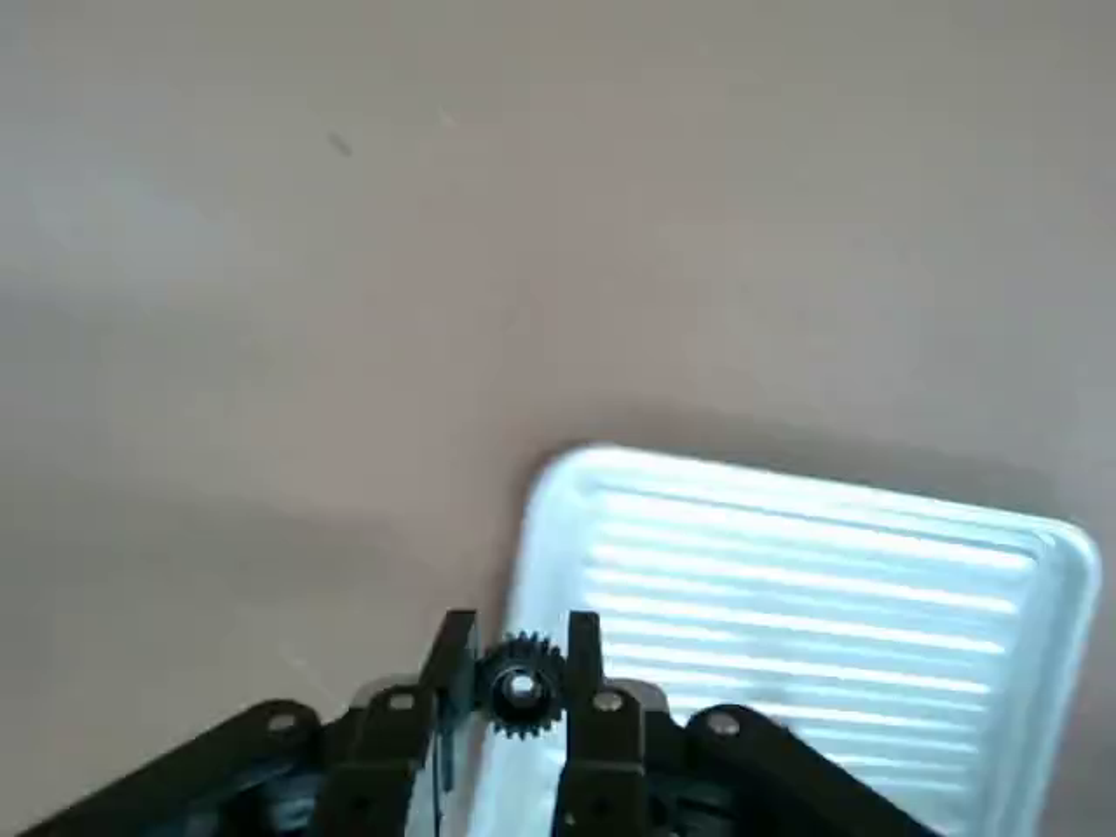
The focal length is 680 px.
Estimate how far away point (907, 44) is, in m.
0.27
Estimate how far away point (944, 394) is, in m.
0.29
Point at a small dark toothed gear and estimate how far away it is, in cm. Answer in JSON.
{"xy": [520, 672], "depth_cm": 15.3}
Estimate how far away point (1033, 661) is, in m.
0.31
